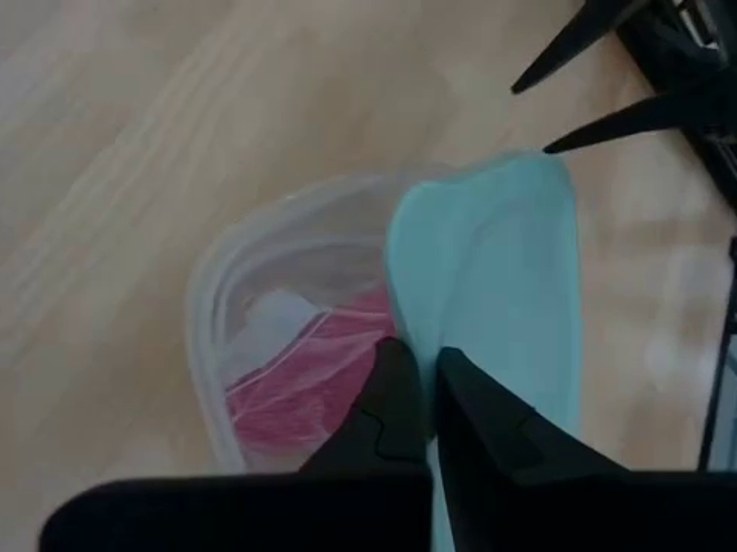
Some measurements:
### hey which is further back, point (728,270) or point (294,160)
point (728,270)

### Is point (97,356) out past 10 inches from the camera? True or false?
false

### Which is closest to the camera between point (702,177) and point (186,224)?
point (186,224)

